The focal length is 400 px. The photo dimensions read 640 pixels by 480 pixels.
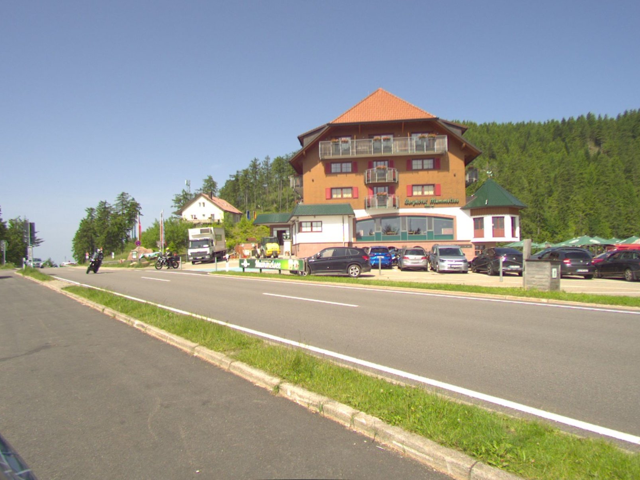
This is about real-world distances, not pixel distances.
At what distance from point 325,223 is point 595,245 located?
29370mm

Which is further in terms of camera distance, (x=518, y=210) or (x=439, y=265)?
(x=518, y=210)

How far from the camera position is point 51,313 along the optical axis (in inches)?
362

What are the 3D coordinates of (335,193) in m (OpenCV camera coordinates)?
(1.75, -5.28, 46.79)

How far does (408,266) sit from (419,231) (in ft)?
87.3

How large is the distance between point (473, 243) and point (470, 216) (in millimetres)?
2915

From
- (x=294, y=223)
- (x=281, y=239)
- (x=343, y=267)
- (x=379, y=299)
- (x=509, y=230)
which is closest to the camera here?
(x=379, y=299)

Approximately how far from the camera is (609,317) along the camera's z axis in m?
7.57

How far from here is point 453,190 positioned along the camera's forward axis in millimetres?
44856

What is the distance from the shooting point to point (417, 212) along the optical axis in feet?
148

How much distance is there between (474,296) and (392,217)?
34597 mm

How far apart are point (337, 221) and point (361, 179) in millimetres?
5576

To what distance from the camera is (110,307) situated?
9.33 meters

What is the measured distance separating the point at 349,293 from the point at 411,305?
3076 millimetres

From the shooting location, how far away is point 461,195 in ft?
147

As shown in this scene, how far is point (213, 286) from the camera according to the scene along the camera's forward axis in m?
15.8

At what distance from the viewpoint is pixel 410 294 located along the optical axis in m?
12.2

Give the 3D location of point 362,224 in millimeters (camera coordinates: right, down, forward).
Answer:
(4836, -1750, 45920)

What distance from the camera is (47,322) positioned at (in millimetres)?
8152

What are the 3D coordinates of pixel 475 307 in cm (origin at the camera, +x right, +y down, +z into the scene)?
(350, 149, 914)

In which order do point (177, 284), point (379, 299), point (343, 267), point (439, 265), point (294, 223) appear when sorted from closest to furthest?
point (379, 299) → point (177, 284) → point (343, 267) → point (439, 265) → point (294, 223)

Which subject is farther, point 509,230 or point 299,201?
point 299,201

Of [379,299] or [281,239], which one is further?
[281,239]
